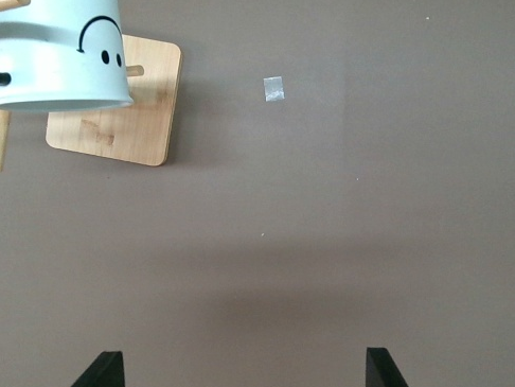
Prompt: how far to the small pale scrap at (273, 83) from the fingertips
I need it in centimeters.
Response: 43.1 cm

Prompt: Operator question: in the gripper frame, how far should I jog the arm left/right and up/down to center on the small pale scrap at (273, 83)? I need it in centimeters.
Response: right: 1.0 cm; up: 18.6 cm

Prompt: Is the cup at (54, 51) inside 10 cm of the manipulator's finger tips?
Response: no

